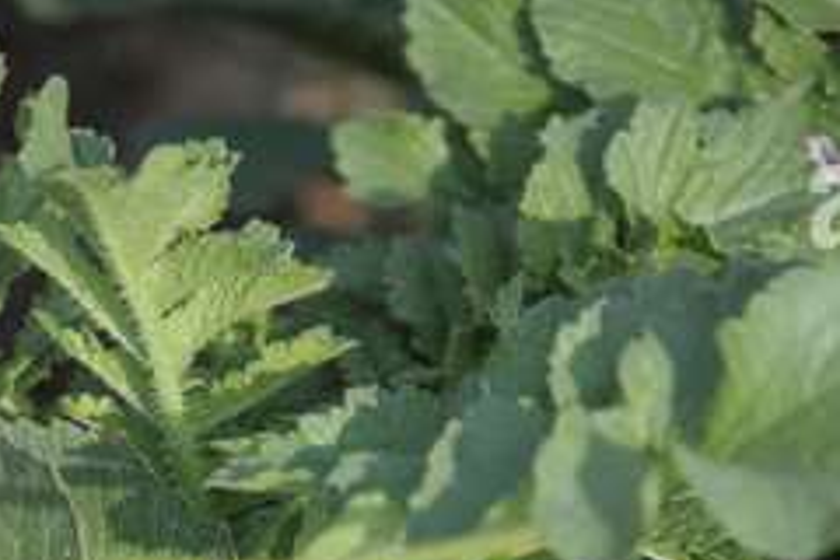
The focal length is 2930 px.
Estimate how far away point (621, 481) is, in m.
0.665
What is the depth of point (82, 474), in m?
0.780
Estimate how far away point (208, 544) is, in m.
0.778
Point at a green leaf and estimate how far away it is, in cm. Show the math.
Location: (169, 288)
Edges: (47, 110), (250, 407)
Apparent size = √((250 − 47)² + (407 − 110)²) = 360 px
Physical size ≈ 9.5 cm
Depth = focal length × physical size / apparent size = 2930 × 9.5 / 360 = 77.3 cm
